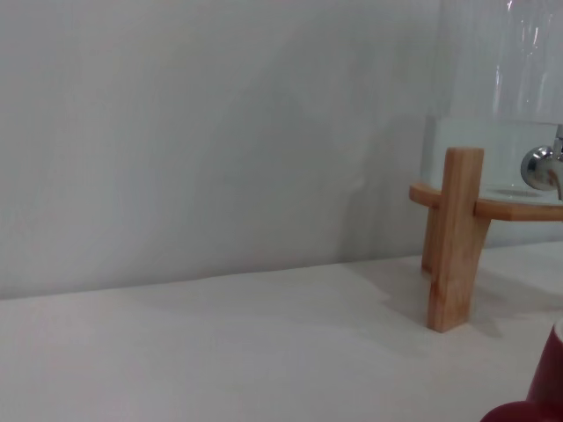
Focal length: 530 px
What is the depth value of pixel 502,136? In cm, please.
40.8 cm
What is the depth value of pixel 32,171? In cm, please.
42.5 cm
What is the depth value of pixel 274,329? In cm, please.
39.8 cm
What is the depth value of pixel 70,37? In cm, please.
41.7 cm
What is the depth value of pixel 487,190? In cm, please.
41.2 cm
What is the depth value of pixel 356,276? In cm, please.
53.5 cm
